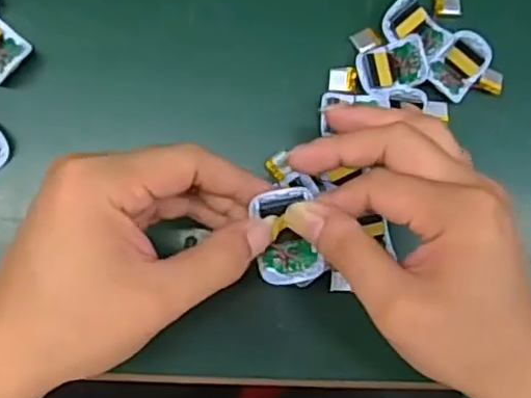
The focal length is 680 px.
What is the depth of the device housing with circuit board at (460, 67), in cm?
43.0
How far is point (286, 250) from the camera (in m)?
0.302
